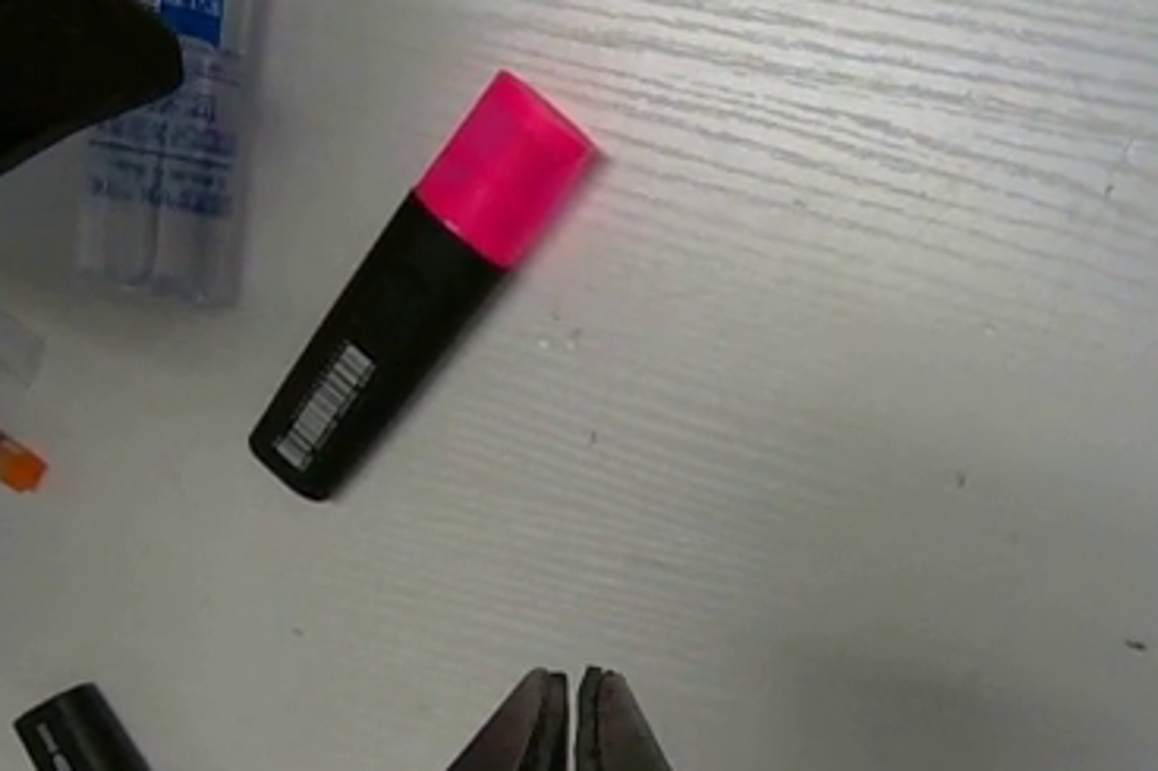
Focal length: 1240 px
Query: Say the depth of the blue-capped glue bottle seen at (162, 202).
A) 27 cm
B) 48 cm
C) 15 cm
D) 86 cm
Result: A) 27 cm
Query: What is the real-world size of the pink-capped highlighter seen at (511, 165) at its longest?
A) 22 cm
B) 5 cm
C) 49 cm
D) 10 cm
Result: D) 10 cm
Query: Could you tell me whether the pink-capped highlighter seen at (511, 165) would fit into a gap 1 cm wide?
A) Yes
B) No
Result: B) No
